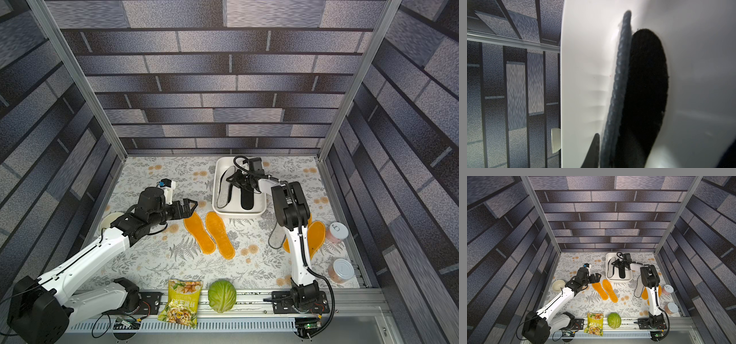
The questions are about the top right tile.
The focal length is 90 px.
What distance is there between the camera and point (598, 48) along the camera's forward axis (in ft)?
0.44

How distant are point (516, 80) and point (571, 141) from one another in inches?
24.47

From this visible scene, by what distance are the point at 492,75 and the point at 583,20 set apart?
0.68m

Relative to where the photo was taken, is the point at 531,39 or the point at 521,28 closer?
the point at 521,28

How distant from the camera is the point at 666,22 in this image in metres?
0.07

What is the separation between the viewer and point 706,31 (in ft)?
0.19

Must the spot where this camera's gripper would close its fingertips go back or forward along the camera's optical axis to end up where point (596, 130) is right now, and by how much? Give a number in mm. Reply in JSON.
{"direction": "forward", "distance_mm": 56}

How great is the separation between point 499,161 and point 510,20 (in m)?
0.68

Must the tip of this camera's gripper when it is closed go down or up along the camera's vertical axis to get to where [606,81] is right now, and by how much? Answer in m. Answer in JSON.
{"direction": "up", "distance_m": 0.055}

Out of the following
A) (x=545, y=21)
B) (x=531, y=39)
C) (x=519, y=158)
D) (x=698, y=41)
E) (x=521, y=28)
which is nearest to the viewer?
(x=698, y=41)

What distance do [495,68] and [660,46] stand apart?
0.75 metres

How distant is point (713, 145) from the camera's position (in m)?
0.06

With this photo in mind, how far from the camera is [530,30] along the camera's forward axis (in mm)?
428

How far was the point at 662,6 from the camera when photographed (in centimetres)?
7.5

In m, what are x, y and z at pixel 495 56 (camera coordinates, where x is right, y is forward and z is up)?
(-0.568, 0.500, 0.138)

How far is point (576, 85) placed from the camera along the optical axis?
13.5 cm

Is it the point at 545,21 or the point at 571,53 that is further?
the point at 545,21

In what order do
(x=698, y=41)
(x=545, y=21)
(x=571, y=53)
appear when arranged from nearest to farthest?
1. (x=698, y=41)
2. (x=571, y=53)
3. (x=545, y=21)

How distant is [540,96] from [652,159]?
692 mm

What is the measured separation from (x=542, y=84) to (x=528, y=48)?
0.710 feet

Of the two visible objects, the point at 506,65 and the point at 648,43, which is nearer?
the point at 648,43

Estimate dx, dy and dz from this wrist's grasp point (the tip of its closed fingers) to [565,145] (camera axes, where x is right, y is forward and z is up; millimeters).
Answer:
(-55, 40, -30)

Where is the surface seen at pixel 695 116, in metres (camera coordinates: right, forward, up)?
(0.063, 0.064, -0.020)

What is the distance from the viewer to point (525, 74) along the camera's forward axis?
0.57 metres

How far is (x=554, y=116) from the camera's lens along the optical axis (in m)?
0.66

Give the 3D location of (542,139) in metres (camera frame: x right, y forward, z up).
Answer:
(-0.403, 0.626, -0.340)

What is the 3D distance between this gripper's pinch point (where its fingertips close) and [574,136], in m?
0.06
